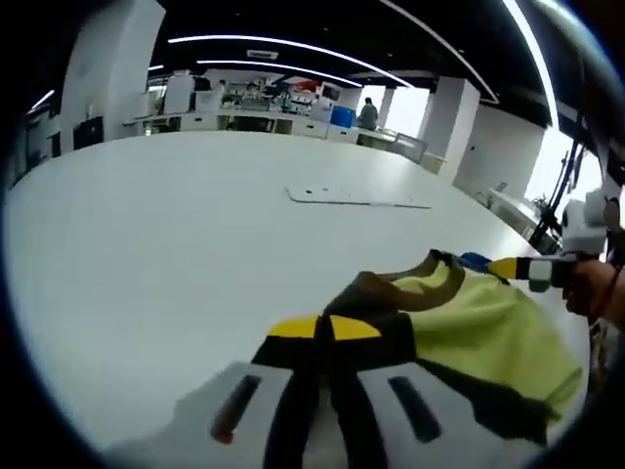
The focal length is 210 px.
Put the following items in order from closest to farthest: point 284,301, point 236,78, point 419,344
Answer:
point 419,344 → point 284,301 → point 236,78

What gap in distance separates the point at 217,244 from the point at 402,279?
0.170 m

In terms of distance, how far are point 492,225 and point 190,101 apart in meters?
2.454

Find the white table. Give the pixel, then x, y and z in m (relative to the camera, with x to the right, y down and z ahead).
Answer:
[166, 255], at (-0.135, 0.022, 0.142)

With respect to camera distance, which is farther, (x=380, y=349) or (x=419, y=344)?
(x=419, y=344)

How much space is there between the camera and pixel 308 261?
0.182 metres

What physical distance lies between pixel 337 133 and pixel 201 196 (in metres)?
2.235

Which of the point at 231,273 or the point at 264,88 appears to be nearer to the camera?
the point at 231,273

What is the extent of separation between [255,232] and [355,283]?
0.364 ft

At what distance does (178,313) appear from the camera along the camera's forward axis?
0.105 metres

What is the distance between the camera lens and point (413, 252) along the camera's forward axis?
23.0 centimetres

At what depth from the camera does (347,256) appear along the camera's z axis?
19.9 cm

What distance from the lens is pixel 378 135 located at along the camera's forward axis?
2569mm

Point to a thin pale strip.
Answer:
[357, 198]

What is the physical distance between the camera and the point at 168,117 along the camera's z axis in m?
1.372

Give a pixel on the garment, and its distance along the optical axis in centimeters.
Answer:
(479, 327), 10.8 centimeters

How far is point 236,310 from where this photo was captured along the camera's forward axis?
12.3 centimetres

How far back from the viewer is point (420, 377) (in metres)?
0.052

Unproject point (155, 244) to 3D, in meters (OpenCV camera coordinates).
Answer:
(-0.156, 0.014, 0.147)

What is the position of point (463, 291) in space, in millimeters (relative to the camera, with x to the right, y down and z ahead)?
(138, 60, 160)
